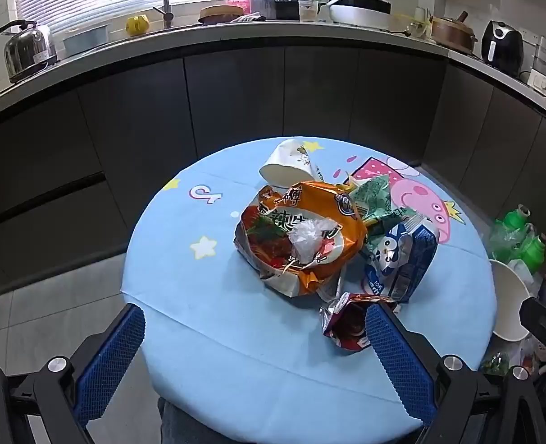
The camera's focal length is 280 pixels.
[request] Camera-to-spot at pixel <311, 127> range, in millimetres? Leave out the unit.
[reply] 1077
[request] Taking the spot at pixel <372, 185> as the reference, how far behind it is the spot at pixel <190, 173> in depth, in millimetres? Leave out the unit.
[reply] 160
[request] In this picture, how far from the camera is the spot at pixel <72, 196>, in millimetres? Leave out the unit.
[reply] 793
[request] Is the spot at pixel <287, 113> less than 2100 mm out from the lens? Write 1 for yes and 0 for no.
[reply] 1
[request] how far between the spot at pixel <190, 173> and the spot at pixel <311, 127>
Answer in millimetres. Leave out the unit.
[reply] 730
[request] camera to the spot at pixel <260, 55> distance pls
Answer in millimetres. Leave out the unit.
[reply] 798
